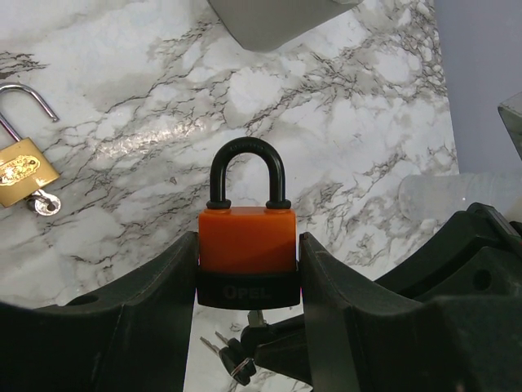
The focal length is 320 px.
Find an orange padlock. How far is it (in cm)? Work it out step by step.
Position in the image: (249, 273)
Endpoints: (248, 137), (248, 309)
Size in the image = 309 - 137 = 172 px
True size: about 7.2 cm
Depth = focal length * true size / size in the image = 320 * 7.2 / 172 = 13.4 cm
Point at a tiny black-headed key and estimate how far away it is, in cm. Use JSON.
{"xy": [240, 367], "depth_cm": 17.0}
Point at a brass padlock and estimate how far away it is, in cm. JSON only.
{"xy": [26, 171], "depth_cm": 20.2}
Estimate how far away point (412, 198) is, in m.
0.446
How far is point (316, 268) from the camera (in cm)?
10.0
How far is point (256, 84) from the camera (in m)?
0.314
